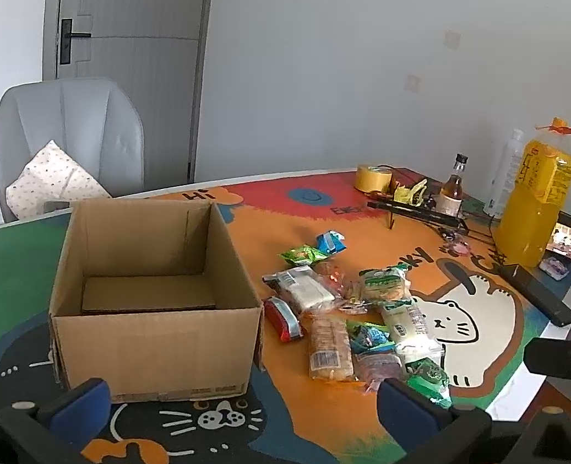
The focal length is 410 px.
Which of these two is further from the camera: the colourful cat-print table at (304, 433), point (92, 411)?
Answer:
the colourful cat-print table at (304, 433)
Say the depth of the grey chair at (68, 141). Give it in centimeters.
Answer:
105.4 cm
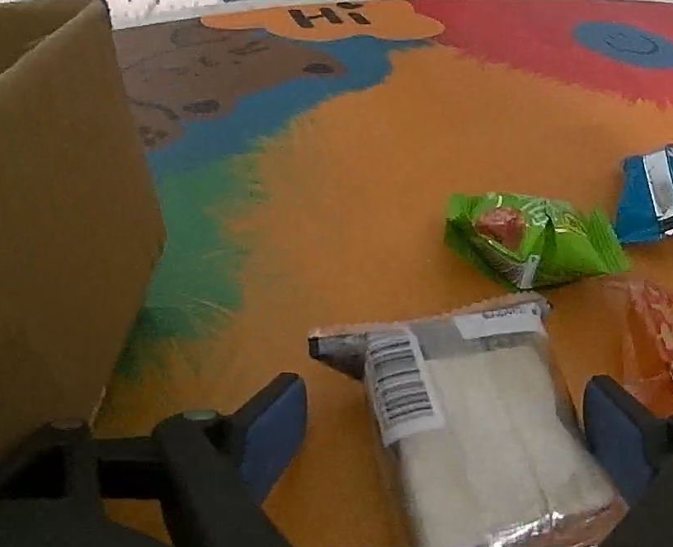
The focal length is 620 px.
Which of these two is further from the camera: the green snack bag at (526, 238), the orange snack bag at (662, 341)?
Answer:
the green snack bag
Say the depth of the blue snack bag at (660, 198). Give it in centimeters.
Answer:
20.1 cm
